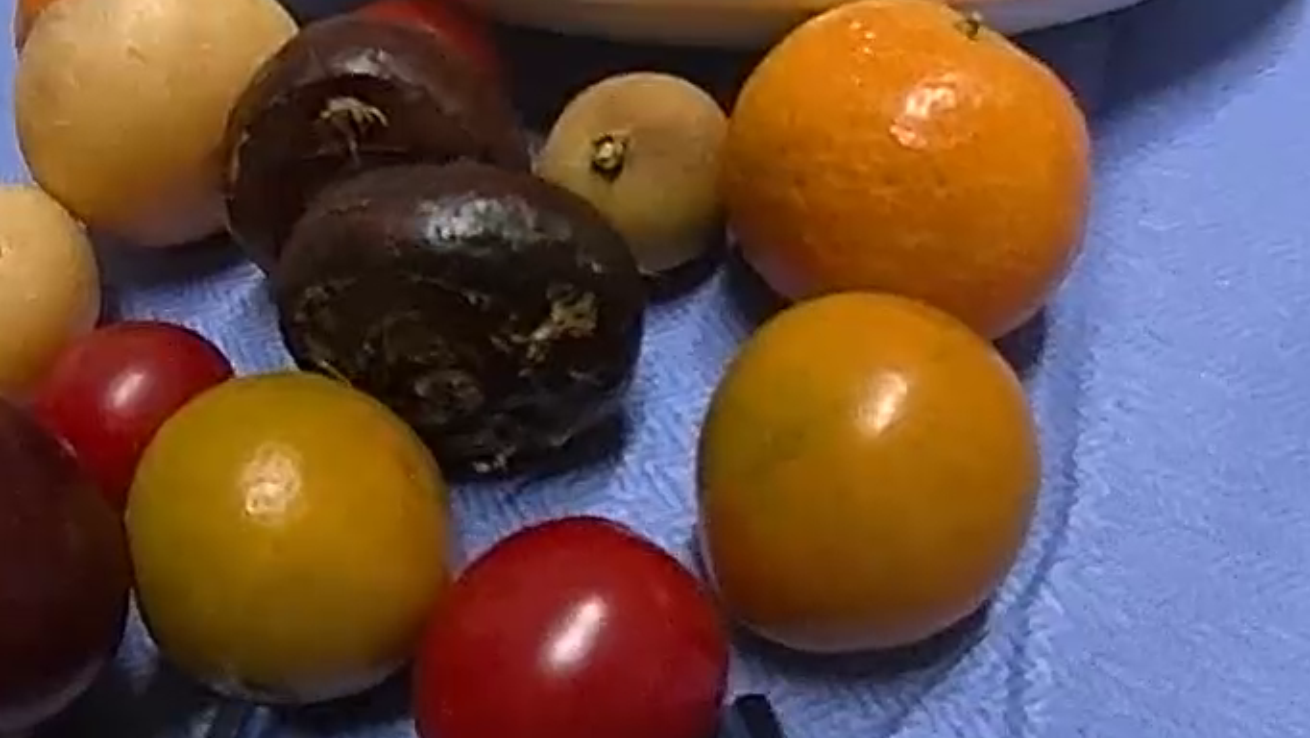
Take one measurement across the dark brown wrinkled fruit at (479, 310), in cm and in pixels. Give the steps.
Actual size ≈ 4.3 cm
Endpoints: (321, 195), (617, 412)
Size in the image = √((617 − 321)² + (412 − 195)²) = 367 px
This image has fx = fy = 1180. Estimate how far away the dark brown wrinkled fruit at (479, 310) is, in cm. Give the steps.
Depth = focal length × actual size / size in the image = 1180 × 4.3 / 367 = 13.8 cm
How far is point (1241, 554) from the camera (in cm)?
12.5
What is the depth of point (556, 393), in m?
0.134
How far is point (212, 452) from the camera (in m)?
0.121
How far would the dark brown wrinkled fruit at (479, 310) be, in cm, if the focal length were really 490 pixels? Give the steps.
Depth = focal length × actual size / size in the image = 490 × 4.3 / 367 = 5.7 cm
